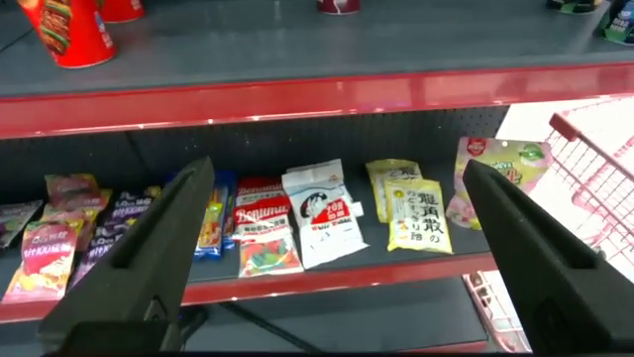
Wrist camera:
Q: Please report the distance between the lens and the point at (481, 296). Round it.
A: 1.02 meters
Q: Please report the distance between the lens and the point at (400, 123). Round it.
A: 0.78 meters
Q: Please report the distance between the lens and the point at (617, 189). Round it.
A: 0.56 meters
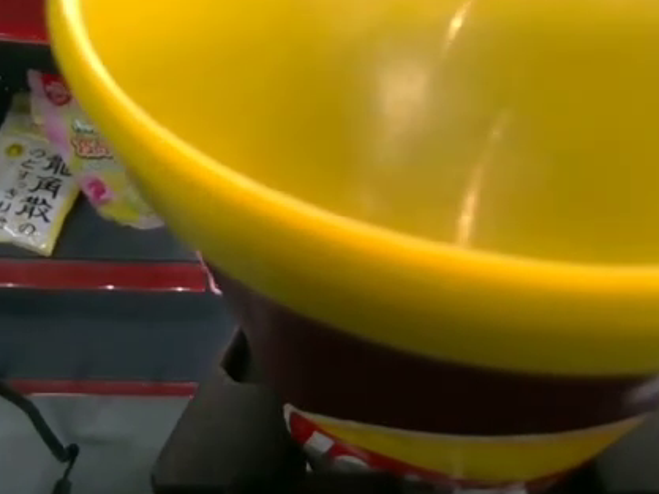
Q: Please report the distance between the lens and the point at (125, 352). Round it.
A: 1.07 meters
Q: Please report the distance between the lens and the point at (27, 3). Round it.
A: 0.36 meters
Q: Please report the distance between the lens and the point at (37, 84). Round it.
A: 0.63 meters
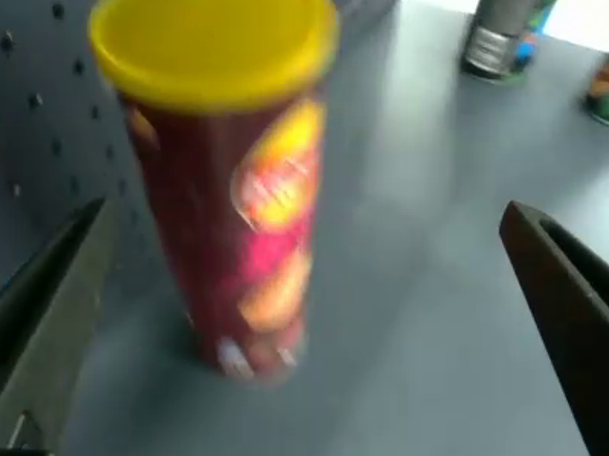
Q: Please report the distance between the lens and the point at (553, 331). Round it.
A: 0.11 meters
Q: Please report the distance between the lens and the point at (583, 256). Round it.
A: 0.11 meters
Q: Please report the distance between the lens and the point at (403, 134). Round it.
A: 0.43 meters
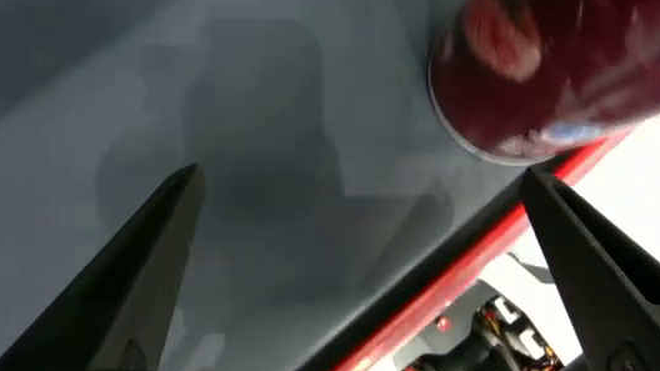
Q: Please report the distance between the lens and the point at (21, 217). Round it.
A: 0.15 meters
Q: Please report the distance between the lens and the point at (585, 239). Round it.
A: 0.09 meters
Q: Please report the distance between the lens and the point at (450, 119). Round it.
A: 0.16 meters
